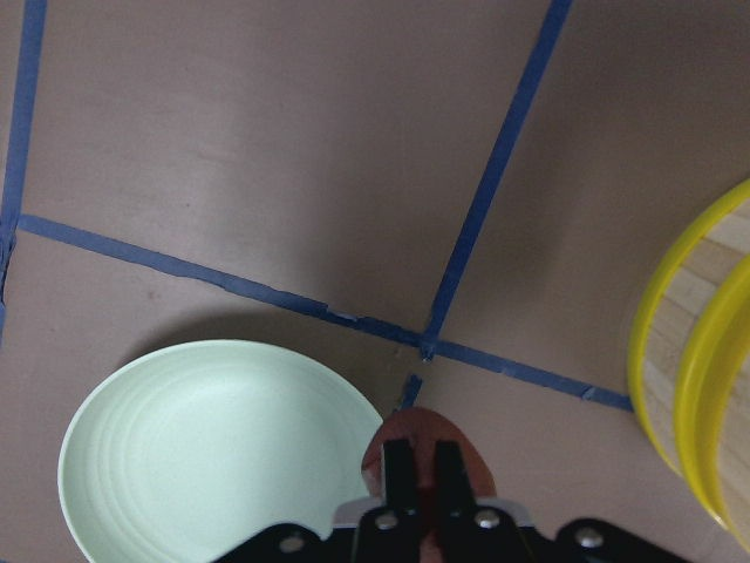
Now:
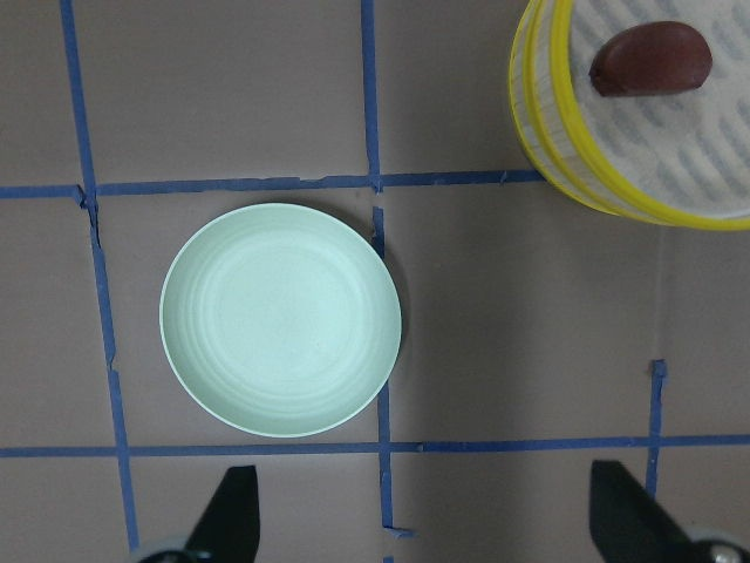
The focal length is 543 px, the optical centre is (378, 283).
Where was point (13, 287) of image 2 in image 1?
out of view
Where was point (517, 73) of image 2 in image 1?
[677, 299]
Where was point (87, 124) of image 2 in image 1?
[30, 121]
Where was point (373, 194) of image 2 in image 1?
[417, 358]
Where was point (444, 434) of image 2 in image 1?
out of view
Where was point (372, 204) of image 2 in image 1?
[410, 370]
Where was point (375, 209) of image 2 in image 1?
[412, 377]
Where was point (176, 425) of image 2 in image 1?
[49, 545]
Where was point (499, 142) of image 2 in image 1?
[603, 351]
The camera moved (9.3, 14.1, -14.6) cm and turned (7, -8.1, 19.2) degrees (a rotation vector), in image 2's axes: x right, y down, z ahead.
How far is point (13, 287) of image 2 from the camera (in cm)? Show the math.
Match in image 1: out of view, so can't triangulate
Depth ~ 48.0 cm
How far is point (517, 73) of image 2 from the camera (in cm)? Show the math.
Match in image 1: (677, 299)
Lens distortion: small
With the camera's turn undone = (677, 299) rotated by (-7, 8.1, -19.2) degrees = (783, 247)
Parallax in x = 783 - 517 = 266 px
Pixels from centre = 783 - 378 = 405 px
Depth = (focal length * move right - pixels from centre * move ahead) / parallax = (543 * 9.3 - 405 * (-14.6)) / 266 = (5049.9 - (-5913)) / 266 = 10962.9 / 266 = 41.2 cm
